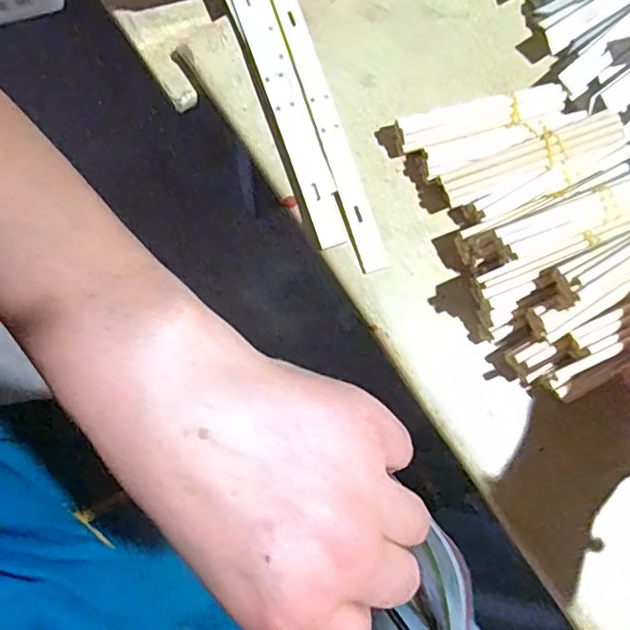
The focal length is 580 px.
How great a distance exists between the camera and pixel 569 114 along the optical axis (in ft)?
1.162

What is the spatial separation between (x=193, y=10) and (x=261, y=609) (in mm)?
361

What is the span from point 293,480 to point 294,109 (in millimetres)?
236

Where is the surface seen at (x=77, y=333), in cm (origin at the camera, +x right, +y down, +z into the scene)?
(-8.1, 0.6, 19.6)

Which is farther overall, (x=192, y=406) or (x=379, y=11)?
(x=379, y=11)

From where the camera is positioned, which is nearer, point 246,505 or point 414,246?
point 246,505

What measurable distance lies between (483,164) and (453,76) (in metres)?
0.072

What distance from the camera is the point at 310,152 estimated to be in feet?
1.132

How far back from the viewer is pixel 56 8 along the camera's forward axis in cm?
34.4

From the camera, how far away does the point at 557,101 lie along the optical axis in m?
0.354

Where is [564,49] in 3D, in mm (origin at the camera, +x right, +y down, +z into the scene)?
(155, -165, 367)

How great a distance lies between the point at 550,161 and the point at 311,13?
17.4cm

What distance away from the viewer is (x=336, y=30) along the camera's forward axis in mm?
369

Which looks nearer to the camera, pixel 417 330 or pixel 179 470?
pixel 179 470

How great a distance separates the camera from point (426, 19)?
0.376 meters

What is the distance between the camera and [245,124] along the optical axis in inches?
13.89

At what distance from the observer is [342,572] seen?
19.7 centimetres

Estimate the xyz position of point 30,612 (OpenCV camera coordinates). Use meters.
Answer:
(-0.130, 0.135, 0.262)

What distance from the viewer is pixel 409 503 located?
22.9 cm

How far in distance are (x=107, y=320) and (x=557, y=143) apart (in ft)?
0.866

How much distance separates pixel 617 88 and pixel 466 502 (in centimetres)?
30.2
